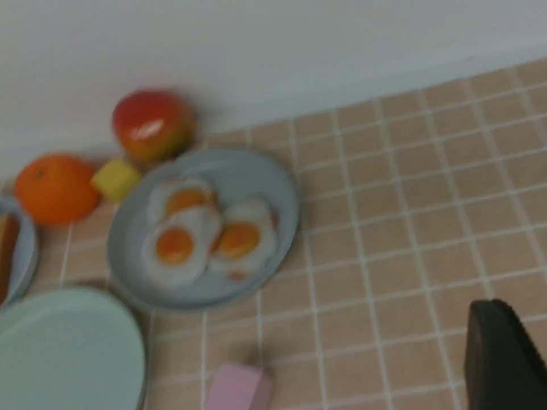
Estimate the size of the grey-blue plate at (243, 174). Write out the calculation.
Actual span ≈ 18.9 cm
Edge pixels: (107, 249), (299, 210)
Apparent span = sqrt((299 - 107)^2 + (249 - 210)^2) = 196 px
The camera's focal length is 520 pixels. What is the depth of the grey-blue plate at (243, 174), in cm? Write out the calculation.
Depth = focal length * actual span / apparent span = 520 * 18.9 / 196 = 50.1 cm
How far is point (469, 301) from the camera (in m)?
0.414
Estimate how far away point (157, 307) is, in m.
0.453
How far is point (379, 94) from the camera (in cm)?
56.0
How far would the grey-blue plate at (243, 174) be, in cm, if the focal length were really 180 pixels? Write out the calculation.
Depth = focal length * actual span / apparent span = 180 * 18.9 / 196 = 17.4 cm
